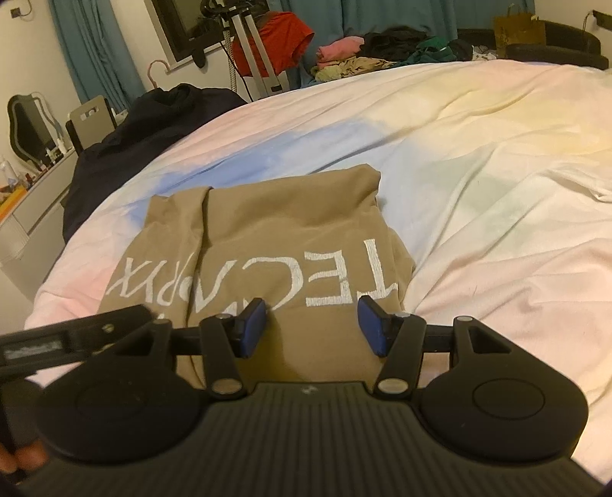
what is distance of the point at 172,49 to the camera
1472 millimetres
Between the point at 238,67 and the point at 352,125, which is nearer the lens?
The point at 352,125
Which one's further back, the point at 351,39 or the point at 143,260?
The point at 351,39
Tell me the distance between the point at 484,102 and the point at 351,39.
1141 millimetres
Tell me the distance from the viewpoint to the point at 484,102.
356 millimetres
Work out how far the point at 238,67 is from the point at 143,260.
1171 millimetres
